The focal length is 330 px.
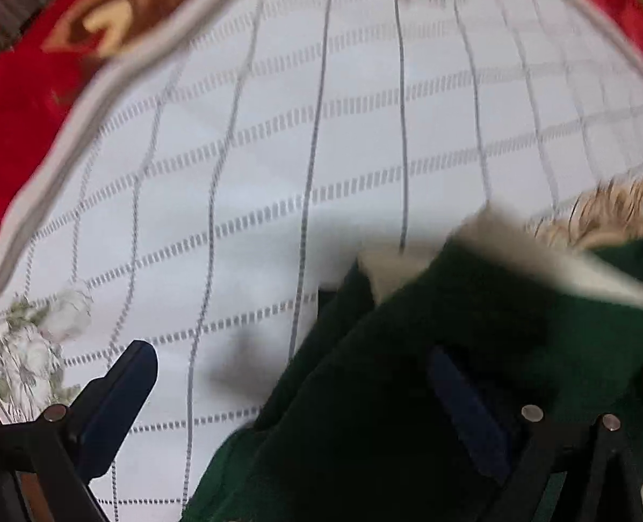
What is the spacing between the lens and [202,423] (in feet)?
0.572

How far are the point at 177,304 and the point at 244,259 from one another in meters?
0.052

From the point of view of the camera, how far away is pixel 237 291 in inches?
7.28

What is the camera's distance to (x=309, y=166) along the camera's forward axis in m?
0.185

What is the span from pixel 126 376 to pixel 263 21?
0.239 meters

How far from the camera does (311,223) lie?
0.183 m

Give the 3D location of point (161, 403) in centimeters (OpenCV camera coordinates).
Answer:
(-10.0, 9.3, 17.7)

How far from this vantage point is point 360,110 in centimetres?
18.5

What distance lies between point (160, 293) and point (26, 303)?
0.485ft

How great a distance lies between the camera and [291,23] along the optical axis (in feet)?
0.621

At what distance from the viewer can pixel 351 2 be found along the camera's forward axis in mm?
192

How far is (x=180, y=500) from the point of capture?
6.53 inches

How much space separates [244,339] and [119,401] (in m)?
0.110

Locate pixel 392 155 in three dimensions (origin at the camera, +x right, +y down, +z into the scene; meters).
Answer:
(0.043, -0.061, 0.183)

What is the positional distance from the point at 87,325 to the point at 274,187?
0.167m

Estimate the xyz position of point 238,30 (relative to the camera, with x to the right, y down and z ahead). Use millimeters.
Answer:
(-58, -170, 191)

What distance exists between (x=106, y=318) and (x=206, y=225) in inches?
3.92

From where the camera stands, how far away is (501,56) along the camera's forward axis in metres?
0.189
